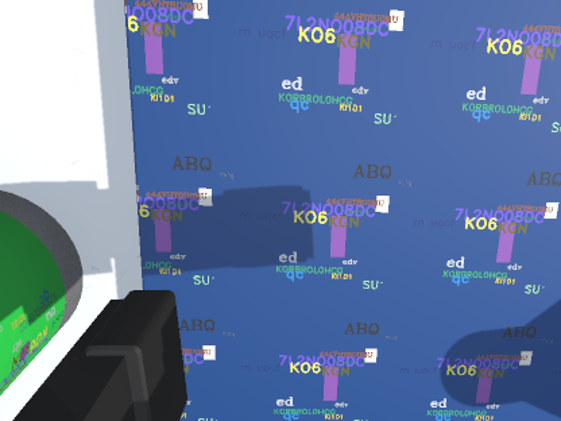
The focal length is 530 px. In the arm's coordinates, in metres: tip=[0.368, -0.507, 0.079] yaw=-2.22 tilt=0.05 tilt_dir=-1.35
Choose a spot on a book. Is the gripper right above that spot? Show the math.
Book: at (368, 235)
Going straight down, the gripper lands at: (365, 215)
Offset right in the picture ≈ 0.001 m
Offset up in the picture ≈ -0.007 m
Picture right, in the arm's axes = (cos(yaw), sin(yaw)) = (cos(-2.22), sin(-2.22)) = (-0.605, -0.797)
Picture up, in the arm's axes = (-sin(yaw), cos(yaw)) = (0.797, -0.605)
Move = offset right × picture right + offset up × picture up = 0.001 × (-0.605, -0.797) + (-0.007) × (0.797, -0.605) = (-0.006, 0.003) m
New position = tip + move = (0.368, -0.507) + (-0.006, 0.003) = (0.362, -0.504) m
Length of the move = √((-0.006)² + 0.003²) = 0.007 m
Lined up (within 0.02 m)? 0.007 < 0.02, so yes
